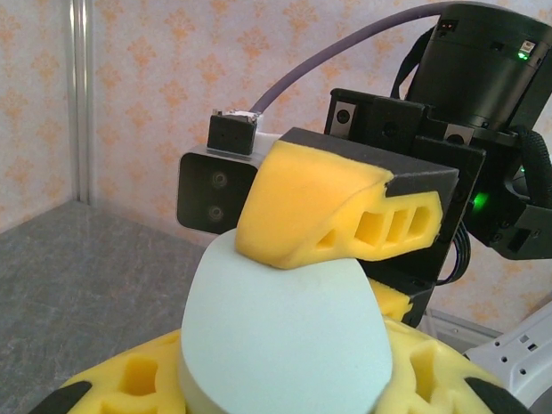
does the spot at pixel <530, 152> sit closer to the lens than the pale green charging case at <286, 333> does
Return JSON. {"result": false}
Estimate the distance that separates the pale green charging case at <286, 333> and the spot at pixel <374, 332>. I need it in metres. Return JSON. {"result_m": 0.018}
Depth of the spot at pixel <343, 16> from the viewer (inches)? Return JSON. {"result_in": 22.1}
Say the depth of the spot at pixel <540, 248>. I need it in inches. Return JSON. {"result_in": 8.4}
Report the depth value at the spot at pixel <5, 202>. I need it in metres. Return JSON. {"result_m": 0.644}
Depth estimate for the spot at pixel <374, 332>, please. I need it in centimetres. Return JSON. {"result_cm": 6.9}
